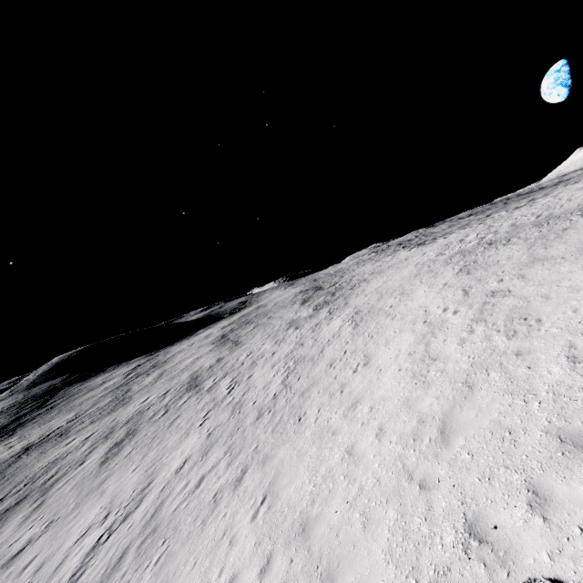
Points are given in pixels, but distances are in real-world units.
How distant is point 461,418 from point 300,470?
5.19 meters

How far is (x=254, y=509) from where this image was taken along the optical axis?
9000mm

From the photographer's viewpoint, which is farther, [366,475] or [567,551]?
[366,475]

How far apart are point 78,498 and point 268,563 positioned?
60.3ft

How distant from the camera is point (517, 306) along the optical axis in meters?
9.59

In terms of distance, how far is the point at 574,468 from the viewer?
4578 mm

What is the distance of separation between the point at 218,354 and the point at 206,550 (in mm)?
27716

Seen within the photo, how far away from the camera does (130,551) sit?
36.6ft

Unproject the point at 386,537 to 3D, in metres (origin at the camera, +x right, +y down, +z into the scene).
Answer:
(1.85, 4.78, 5.66)

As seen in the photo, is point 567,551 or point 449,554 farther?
point 449,554

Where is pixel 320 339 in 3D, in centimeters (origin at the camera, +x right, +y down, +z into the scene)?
(209, 348, 2120)

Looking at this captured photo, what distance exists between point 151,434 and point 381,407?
19502 mm

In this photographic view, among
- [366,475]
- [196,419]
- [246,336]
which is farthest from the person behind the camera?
[246,336]

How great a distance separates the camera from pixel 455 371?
8664mm

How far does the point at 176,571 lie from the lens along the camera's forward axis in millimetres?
8797

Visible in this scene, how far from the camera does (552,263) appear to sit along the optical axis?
1072 centimetres

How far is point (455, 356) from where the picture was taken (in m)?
9.32

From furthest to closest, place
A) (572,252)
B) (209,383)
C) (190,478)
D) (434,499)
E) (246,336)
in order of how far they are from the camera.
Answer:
(246,336), (209,383), (190,478), (572,252), (434,499)

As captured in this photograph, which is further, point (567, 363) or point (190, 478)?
point (190, 478)

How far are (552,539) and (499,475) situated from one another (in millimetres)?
1193

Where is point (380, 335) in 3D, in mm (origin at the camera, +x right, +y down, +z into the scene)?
(4616, 2296, 15148)

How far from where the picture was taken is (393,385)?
10.1 m

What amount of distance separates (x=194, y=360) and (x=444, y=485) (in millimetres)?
37458
